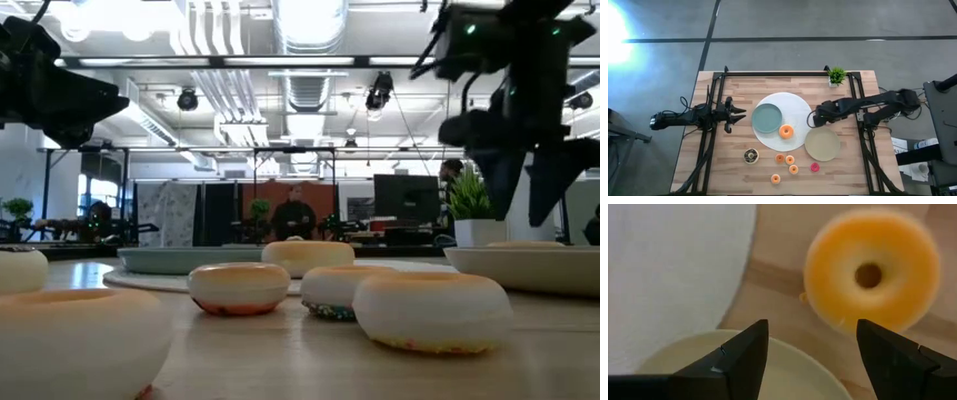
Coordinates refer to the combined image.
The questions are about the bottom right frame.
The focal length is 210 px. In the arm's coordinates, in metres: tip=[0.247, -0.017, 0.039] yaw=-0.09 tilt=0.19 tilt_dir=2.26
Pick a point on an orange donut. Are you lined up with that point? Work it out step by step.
Orange donut: pixel (871, 273)
Where the gripper would land: (820, 310)
Gap right in the image ≈ 0.033 m
Gap up in the image ≈ 0.025 m
Image right, in the arm's axes = (cos(yaw), sin(yaw)) = (cos(-0.09), sin(-0.09)) = (0.996, -0.090)
Image up, in the arm's axes = (-sin(yaw), cos(yaw)) = (0.090, 0.996)
Move = gap right · image right + gap up · image up = 0.033 · (0.996, -0.090) + 0.025 · (0.090, 0.996) = (0.035, 0.022) m
Target = tip + move = (0.247, -0.017) + (0.035, 0.022) = (0.282, 0.005) m
Distance to move = √(0.035² + 0.022²) = 0.041 m
Lined up (within 0.02 m)? 0.041 ≥ 0.02, so no
